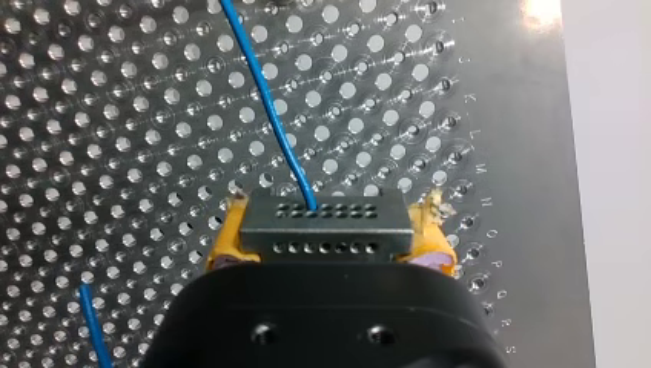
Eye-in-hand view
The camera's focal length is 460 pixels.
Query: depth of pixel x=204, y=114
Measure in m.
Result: That's 0.269 m.
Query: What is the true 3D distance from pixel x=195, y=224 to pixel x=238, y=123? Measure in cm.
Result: 7.2 cm
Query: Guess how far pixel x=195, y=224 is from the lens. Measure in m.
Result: Somewhere near 0.291 m.
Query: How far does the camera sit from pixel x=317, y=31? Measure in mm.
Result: I'd say 248 mm.
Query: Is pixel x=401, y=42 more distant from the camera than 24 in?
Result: no
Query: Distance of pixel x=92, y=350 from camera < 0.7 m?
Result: yes
